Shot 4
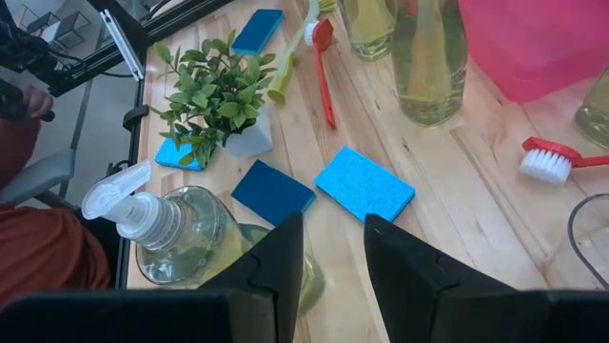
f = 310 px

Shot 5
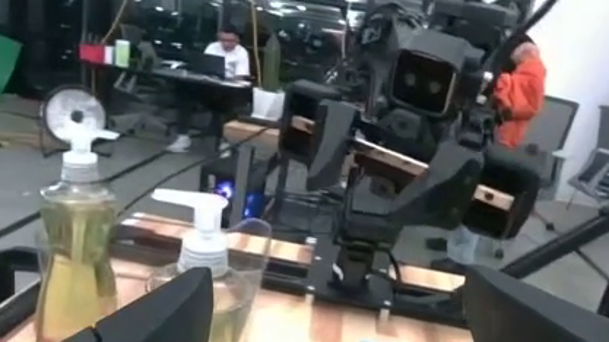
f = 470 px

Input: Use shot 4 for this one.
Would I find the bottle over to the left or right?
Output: Right.
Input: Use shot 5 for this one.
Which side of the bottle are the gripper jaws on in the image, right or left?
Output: Right.
